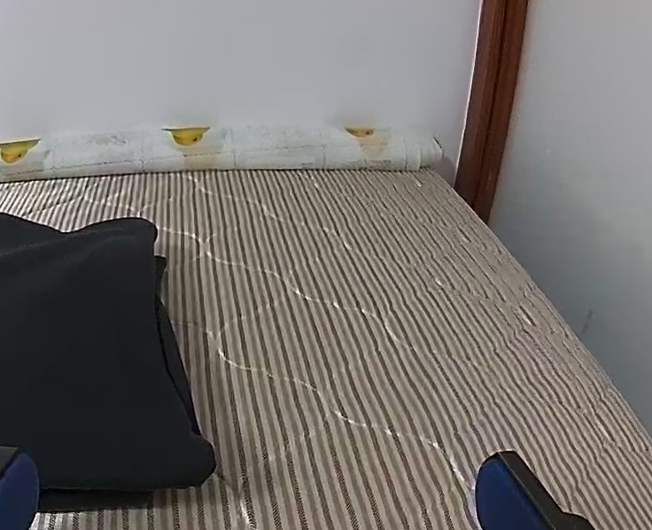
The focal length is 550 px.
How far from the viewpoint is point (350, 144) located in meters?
0.786

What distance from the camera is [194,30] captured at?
0.711m

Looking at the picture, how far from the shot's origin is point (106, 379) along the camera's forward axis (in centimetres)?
38.2

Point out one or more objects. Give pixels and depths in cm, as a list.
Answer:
- printed roll (150,154): 71.8 cm

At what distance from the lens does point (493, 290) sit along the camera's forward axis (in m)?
0.599

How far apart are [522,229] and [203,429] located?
62.7 cm

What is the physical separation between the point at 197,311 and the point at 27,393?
7.05 inches

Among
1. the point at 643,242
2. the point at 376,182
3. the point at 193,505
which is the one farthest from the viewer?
the point at 376,182

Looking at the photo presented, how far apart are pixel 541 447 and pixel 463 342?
133 millimetres

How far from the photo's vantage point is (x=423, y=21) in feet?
2.581

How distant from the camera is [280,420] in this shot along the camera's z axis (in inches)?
16.25

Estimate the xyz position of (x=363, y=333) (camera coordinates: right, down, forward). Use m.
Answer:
(0.036, 0.063, 0.509)

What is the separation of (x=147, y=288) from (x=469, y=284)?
0.345m

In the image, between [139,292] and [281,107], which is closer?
[139,292]

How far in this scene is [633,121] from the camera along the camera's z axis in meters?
0.588

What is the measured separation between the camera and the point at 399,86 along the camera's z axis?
2.754 ft

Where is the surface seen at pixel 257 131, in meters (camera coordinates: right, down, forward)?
(-0.097, -0.196, 0.783)
